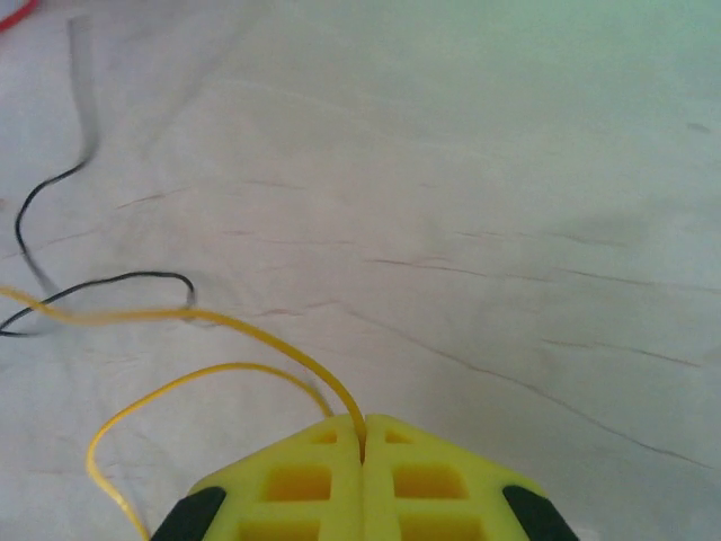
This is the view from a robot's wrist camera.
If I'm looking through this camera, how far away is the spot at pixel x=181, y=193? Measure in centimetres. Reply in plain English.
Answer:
The depth of the spot at pixel x=181, y=193 is 15.7 cm.
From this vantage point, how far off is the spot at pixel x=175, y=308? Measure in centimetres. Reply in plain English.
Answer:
Seen from the camera, the spot at pixel x=175, y=308 lies at a depth of 15.9 cm.
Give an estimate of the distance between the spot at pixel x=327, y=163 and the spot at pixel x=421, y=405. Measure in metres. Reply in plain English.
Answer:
The spot at pixel x=327, y=163 and the spot at pixel x=421, y=405 are 0.074 m apart.
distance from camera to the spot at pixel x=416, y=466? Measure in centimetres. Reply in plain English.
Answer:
From where the picture was taken, the spot at pixel x=416, y=466 is about 7.1 cm away.
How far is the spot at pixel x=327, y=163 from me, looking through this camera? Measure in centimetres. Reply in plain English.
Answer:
The estimated depth of the spot at pixel x=327, y=163 from the camera is 13.2 cm.
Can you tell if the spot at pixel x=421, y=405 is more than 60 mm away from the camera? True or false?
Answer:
True
